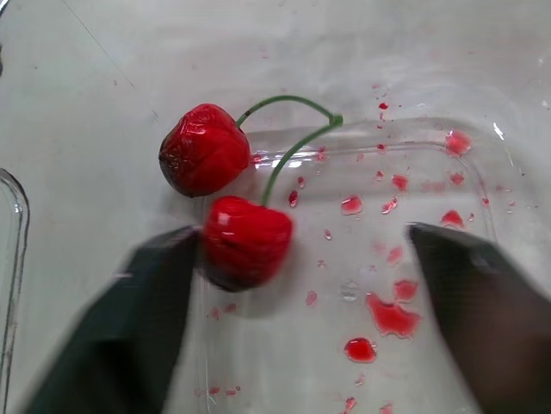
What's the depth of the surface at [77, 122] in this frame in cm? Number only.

14

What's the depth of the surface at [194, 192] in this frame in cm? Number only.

11

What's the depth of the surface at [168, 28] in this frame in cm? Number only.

15

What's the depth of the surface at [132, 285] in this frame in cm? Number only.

7

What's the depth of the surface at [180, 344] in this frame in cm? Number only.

9

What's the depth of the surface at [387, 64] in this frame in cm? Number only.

13

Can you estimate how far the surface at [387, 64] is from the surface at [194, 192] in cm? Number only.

9

